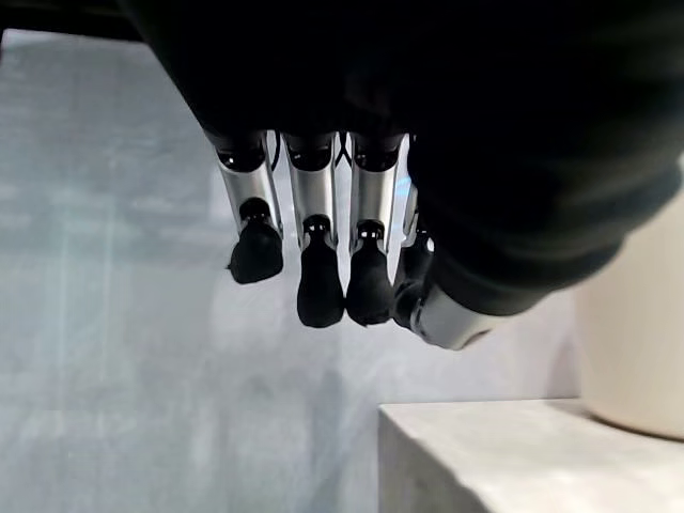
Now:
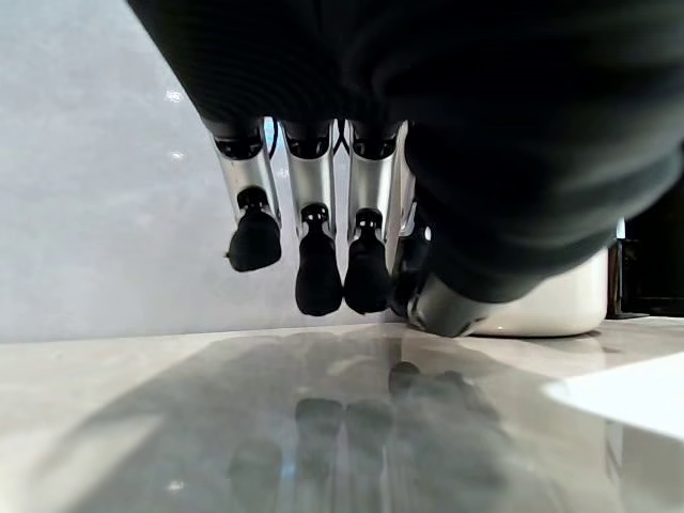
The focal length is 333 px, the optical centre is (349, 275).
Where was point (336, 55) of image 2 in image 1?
on the gripper
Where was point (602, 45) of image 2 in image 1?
on the gripper
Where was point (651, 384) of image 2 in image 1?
out of view
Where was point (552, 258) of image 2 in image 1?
on the gripper
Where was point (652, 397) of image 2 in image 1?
out of view
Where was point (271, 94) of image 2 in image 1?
on the gripper
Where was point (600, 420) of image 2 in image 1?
out of view
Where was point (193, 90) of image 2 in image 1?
on the gripper
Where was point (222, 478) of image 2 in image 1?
out of view
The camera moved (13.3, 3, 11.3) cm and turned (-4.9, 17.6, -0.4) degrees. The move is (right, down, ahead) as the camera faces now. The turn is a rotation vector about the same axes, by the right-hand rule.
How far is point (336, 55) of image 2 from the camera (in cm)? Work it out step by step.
Match in image 1: it moves with the camera, so can't triangulate
Depth ≈ 5.6 cm
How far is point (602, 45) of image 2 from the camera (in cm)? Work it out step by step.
Match in image 1: it moves with the camera, so can't triangulate
Depth ≈ 4.0 cm
